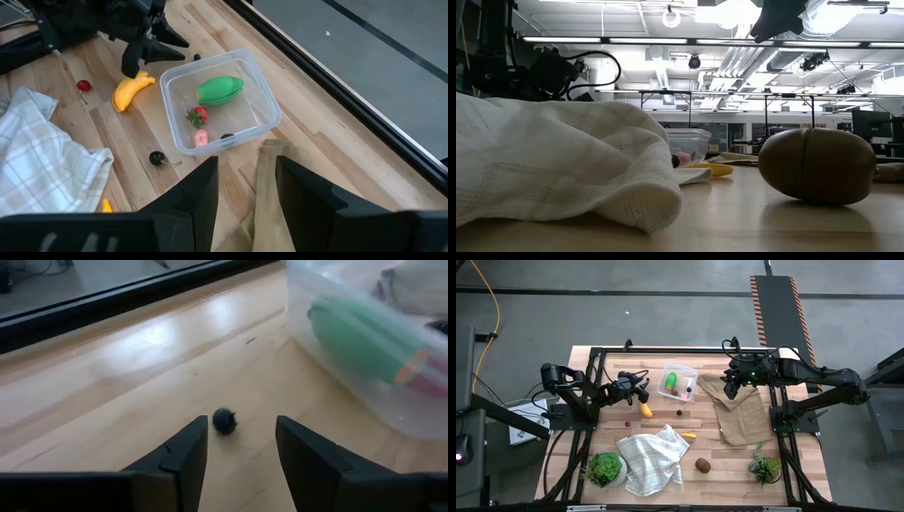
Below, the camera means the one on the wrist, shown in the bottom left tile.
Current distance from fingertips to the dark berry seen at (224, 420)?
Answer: around 3.1 cm
